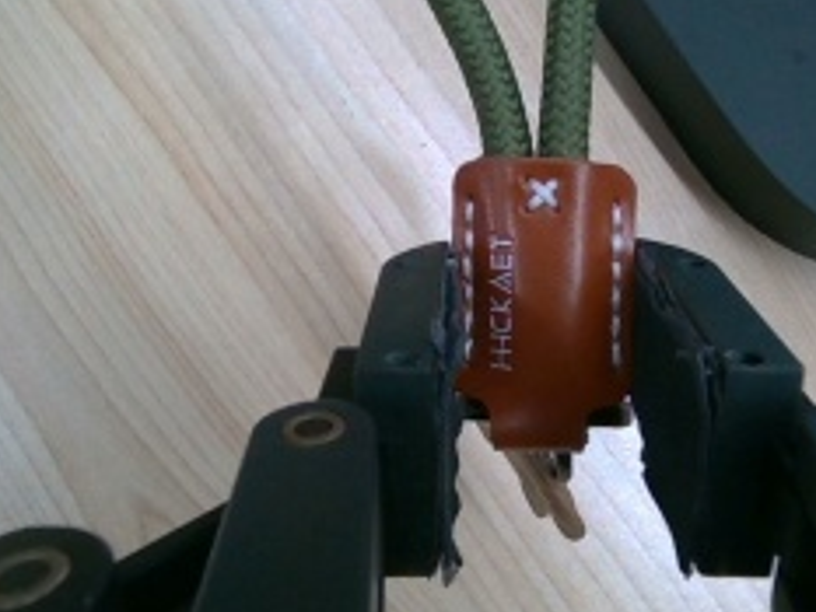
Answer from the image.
- How far away does the orange tag at column 544, row 208 sit from the point where this was shot in meters?
- 0.092 m.
- open gripper how much for the orange tag at column 544, row 208 in meters?
- 0.021 m.
- What is the longest dimension of the orange tag at column 544, row 208 in meters?
- 0.035 m.
